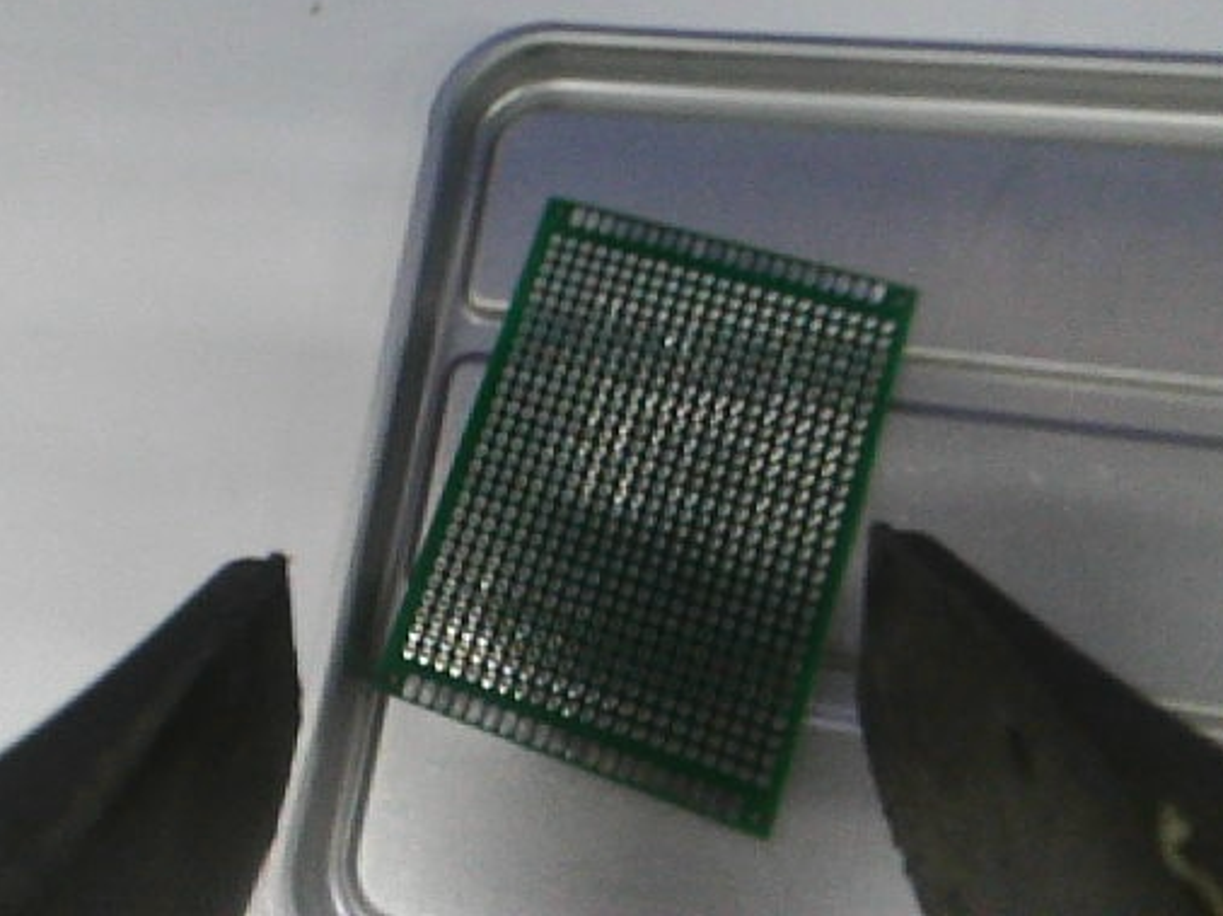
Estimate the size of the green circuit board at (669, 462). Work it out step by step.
Physical span ~ 8.0 cm
Edge pixels: (570, 760), (742, 247)
Apparent span = sqrt((742 - 570)**2 + (760 - 247)**2) = 541 px
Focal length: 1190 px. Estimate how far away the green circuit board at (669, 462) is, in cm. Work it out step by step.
Depth = focal length * physical span / apparent span = 1190 * 8.0 / 541 = 17.6 cm
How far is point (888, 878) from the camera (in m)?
0.157
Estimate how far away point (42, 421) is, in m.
0.200
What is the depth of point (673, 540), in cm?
17.4
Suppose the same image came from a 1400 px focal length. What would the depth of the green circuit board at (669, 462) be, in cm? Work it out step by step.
Depth = focal length * physical span / apparent span = 1400 * 8.0 / 541 = 20.7 cm
